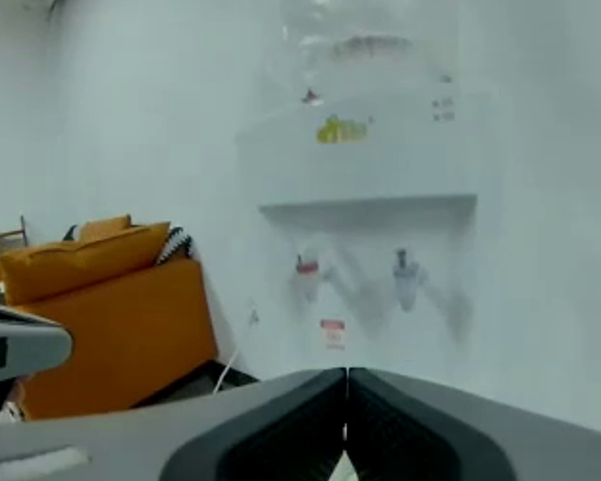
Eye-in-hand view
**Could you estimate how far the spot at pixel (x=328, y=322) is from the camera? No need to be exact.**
367 mm

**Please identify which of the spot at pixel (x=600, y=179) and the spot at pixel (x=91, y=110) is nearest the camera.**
The spot at pixel (x=600, y=179)

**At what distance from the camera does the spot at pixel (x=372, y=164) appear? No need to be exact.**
272 mm

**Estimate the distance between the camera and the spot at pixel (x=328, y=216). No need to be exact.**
327 mm

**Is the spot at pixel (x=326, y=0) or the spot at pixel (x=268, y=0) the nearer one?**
The spot at pixel (x=326, y=0)

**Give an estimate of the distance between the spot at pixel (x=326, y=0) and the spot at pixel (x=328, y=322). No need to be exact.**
409 mm

